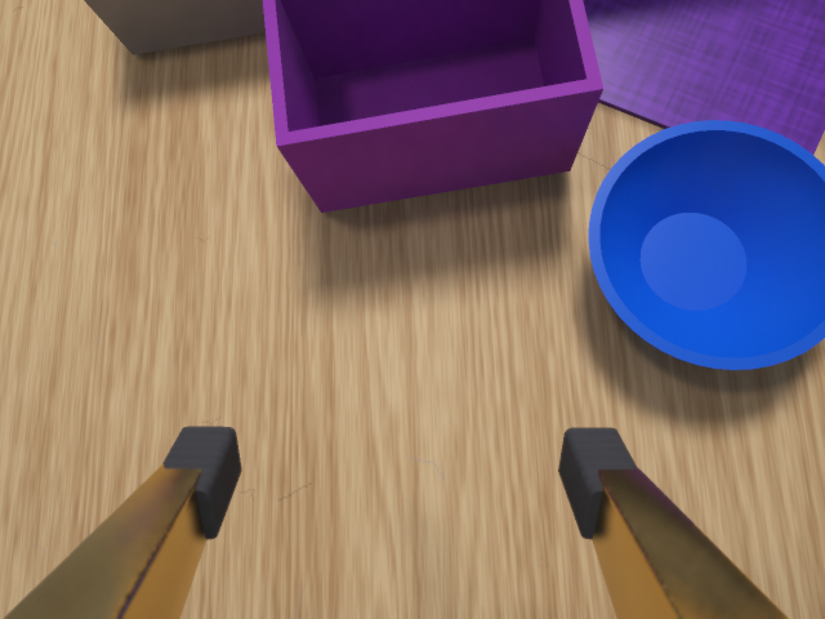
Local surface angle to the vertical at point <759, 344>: 34 degrees
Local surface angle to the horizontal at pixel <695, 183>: 47 degrees
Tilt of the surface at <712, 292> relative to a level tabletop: 0 degrees
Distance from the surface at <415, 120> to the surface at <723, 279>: 13.0 cm
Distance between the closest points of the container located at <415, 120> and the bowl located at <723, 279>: 1.4 cm
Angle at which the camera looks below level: 77 degrees
